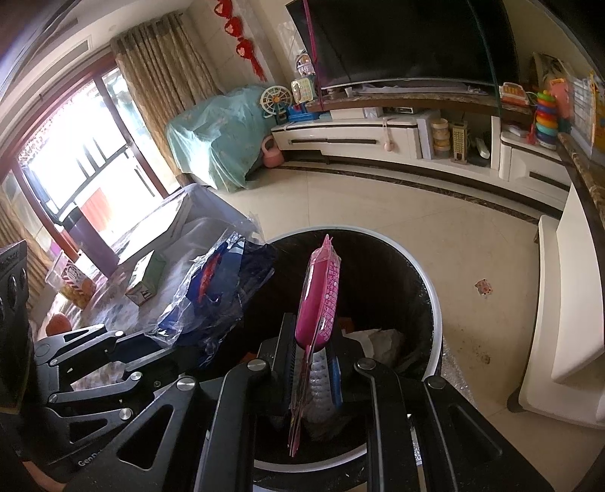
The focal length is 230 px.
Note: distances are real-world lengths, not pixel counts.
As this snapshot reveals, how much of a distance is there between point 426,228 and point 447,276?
249 millimetres

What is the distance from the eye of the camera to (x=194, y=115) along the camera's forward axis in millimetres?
1694

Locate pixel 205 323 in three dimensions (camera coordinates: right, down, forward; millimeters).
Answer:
(-61, 39, 128)

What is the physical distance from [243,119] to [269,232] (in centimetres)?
103.5

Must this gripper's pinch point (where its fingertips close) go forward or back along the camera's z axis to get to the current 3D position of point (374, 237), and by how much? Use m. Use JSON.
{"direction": "forward", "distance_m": 0.052}

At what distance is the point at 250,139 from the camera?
1564 millimetres

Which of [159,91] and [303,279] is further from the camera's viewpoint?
[159,91]

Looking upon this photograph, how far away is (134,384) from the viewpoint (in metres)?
0.081

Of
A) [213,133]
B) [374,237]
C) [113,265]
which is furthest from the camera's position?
[213,133]

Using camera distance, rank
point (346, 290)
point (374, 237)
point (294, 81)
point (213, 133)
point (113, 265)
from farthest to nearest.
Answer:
point (213, 133) → point (294, 81) → point (113, 265) → point (346, 290) → point (374, 237)

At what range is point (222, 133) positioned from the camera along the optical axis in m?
1.477

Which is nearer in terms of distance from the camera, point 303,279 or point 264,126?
point 303,279

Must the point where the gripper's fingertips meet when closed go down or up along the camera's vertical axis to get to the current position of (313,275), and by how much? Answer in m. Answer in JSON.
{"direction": "up", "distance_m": 0.030}

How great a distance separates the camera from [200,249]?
0.324 m

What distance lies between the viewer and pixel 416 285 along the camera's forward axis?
0.151 metres

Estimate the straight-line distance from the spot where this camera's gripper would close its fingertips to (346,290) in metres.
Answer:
0.114

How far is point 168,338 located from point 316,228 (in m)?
0.157

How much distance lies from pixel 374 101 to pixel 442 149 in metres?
0.412

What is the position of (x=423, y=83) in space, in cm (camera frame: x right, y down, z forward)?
(57.5, -87.1, 79.3)

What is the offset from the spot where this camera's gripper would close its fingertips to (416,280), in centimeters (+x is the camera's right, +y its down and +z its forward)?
(7.5, -2.2, 1.9)

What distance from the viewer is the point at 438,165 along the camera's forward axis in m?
0.925

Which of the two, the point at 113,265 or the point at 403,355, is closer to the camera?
the point at 403,355

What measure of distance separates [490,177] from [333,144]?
36.65 inches

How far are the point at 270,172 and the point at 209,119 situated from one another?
29.38 inches

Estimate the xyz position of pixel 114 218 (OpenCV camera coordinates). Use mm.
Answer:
(-2949, -625, 2611)

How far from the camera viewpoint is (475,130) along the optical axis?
821 millimetres

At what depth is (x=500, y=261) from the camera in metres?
0.600
